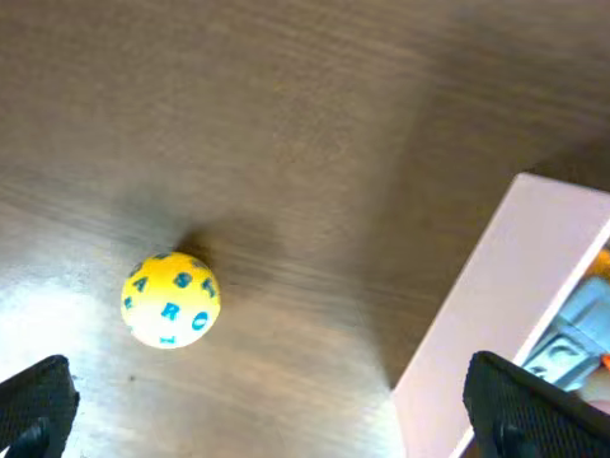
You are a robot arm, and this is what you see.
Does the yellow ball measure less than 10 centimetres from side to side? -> yes
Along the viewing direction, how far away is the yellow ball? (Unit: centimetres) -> 26.2 centimetres
